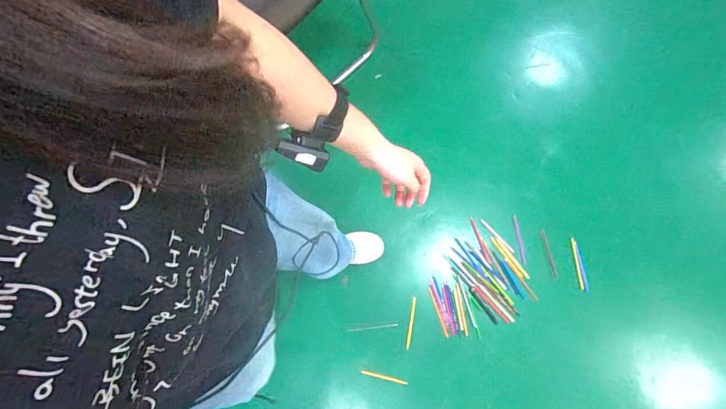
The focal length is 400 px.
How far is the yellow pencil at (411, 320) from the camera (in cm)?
136.6
